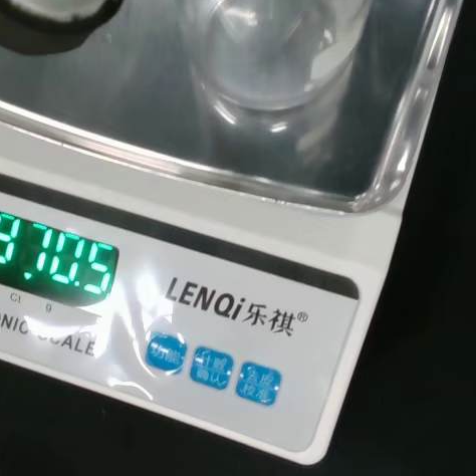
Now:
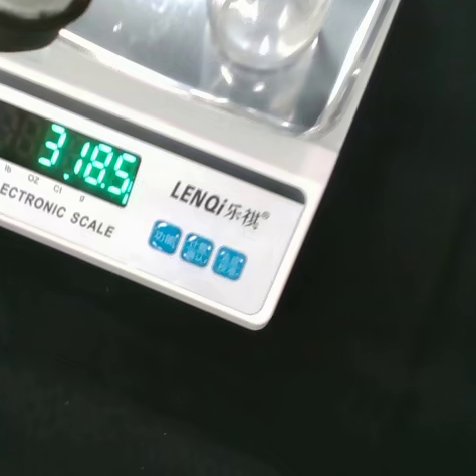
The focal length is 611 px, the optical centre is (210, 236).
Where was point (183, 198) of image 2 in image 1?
[183, 299]
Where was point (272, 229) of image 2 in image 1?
[314, 335]
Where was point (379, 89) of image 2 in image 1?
[444, 96]
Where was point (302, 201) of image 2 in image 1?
[354, 295]
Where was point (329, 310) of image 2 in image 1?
[404, 418]
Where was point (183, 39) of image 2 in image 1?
[158, 82]
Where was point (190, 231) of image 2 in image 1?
[198, 343]
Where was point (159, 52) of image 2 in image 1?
[125, 106]
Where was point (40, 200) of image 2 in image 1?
out of view
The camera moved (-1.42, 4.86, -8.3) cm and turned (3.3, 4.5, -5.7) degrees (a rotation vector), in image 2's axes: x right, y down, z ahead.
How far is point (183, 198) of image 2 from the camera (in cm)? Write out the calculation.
Match in image 1: (183, 299)
Lens distortion: small
With the camera's turn undone = (183, 299) rotated by (-3.3, -4.5, 5.7) degrees = (126, 330)
Parallax in y = 330 − 198 = 132 px
Pixels from centre = 330 − 236 = 94 px
Depth = (focal length × move down − pixels from centre × move ahead) / parallax = (611 × 4.86 − 94 × (-8.3)) / 132 = (2969.46 − (-780.2)) / 132 = 3749.66 / 132 = 28.4 cm
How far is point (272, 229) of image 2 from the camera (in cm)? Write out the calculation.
Match in image 1: (314, 335)
Lens distortion: small
With the camera's turn undone = (314, 335) rotated by (-3.3, -4.5, 5.7) degrees = (254, 378)
Parallax in y = 378 − 229 = 149 px
Pixels from centre = 378 − 236 = 142 px
Depth = (focal length × move down − pixels from centre × move ahead) / parallax = (611 × 4.86 − 142 × (-8.3)) / 149 = (2969.46 − (-1178.6)) / 149 = 4148.06 / 149 = 27.8 cm
